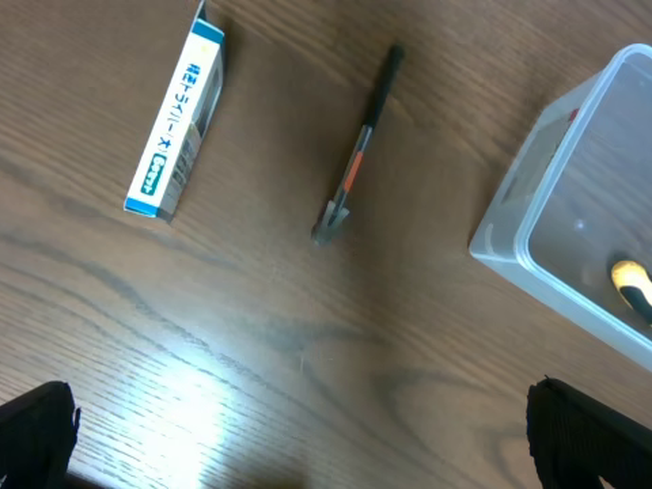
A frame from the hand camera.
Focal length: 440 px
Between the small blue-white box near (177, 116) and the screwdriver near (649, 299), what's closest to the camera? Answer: Closer: the small blue-white box
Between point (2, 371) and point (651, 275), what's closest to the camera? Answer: Closer: point (2, 371)
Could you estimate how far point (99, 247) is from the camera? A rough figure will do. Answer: I'd say 344 millimetres.
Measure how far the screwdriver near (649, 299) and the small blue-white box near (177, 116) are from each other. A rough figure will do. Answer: My estimate is 421 millimetres.
